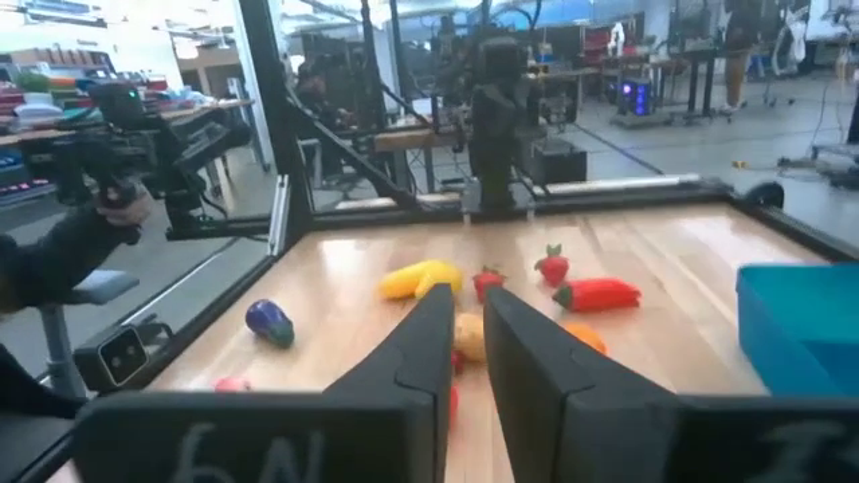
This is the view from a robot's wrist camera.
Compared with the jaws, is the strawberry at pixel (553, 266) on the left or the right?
right
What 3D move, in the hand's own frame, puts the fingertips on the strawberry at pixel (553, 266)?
13.6 cm right, 15.4 cm down, 37.0 cm forward
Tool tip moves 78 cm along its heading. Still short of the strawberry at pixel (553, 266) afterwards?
no
